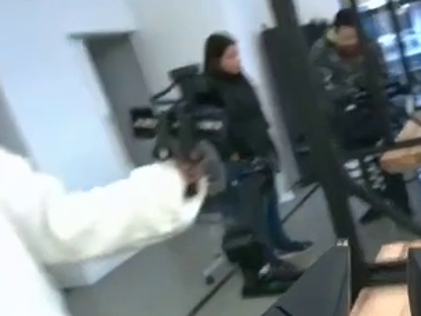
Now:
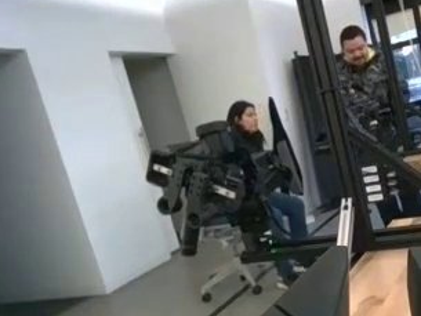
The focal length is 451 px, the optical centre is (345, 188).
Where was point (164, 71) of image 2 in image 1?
[127, 48]
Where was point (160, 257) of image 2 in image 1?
[144, 241]
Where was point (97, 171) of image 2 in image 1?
[68, 162]
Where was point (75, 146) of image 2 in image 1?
[42, 138]
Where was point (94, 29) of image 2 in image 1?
[49, 10]
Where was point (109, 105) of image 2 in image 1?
[74, 91]
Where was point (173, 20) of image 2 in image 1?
out of view
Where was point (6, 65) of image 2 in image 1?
out of view
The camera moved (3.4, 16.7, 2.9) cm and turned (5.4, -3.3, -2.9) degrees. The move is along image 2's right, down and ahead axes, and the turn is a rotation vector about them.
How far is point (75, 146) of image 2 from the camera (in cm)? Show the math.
Match in image 1: (42, 138)
Lens distortion: too large to triangulate
Depth by eye ≈ 360.6 cm
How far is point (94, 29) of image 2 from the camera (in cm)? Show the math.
Match in image 1: (49, 10)
Lens distortion: too large to triangulate
Depth by eye ≈ 390.9 cm
